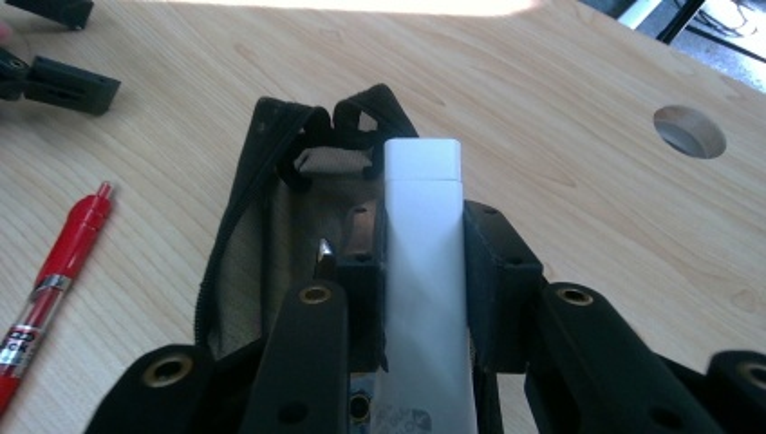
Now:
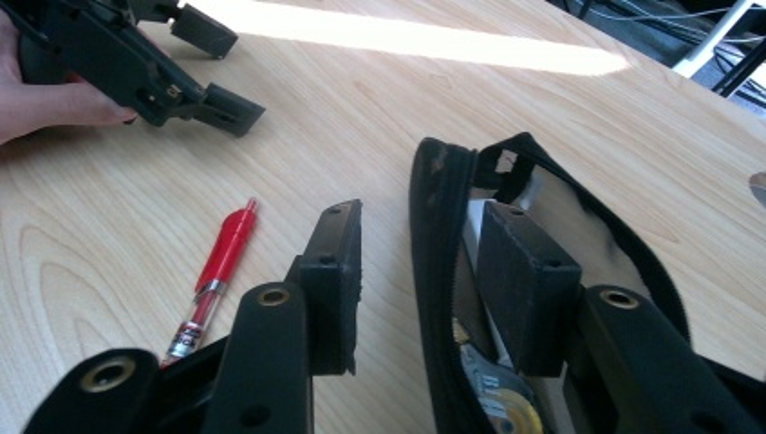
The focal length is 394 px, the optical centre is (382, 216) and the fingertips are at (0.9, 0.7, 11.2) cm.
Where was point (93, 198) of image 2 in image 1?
out of view
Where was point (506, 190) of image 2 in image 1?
[376, 150]
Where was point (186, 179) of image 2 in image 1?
[34, 168]
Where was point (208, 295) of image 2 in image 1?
[46, 292]
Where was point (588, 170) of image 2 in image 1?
[485, 119]
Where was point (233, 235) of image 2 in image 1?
[81, 224]
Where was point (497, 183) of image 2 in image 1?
[365, 143]
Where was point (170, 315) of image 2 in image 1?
[5, 317]
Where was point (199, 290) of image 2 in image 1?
[35, 287]
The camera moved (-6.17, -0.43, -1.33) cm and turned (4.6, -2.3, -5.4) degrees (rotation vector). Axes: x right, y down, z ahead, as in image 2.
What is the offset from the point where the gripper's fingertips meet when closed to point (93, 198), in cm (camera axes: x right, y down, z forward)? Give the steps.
Same point in image 1: out of view, so can't triangulate
Depth ≈ 22.3 cm
Right of the camera ≈ -16.5 cm
Down from the camera ≈ -1.1 cm
Offset = (right, down, depth) - fingertips = (-16.5, -1.1, 22.3) - (0.9, 0.7, 11.2) = (-17.4, -1.8, 11.1) cm
Would the fingertips close on that exact spot? no
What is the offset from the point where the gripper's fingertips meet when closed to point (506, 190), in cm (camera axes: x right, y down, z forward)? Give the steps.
Same point in image 1: (376, 150)
Lens distortion: small
Without the rotation = (376, 150) rotated by (-4.6, 2.3, 5.4) degrees = (396, 183)
Disparity in x = 396 - 506 = -110 px
Pixels from centre = 396 - 382 = 14 px
Depth = (focal length * move right - pixels from centre * move ahead) / disparity = (394 * (-6.17) - 14 * (-1.33)) / (-110) = (-2430.98 - (-18.62)) / (-110) = -2412.36 / (-110) = 21.9 cm
Right of the camera = (x - centre x) * depth / focal length = (506 - 382) * 21.9 / 394 = 6.9 cm
Down from the camera = (y - centre y) * depth / focal length = (190 - 216) * 21.9 / 394 = -1.4 cm
Offset = (right, down, depth) - fingertips = (6.9, -1.4, 21.9) - (0.9, 0.7, 11.2) = (6.0, -2.1, 10.7) cm
Would the fingertips close on that exact spot? no
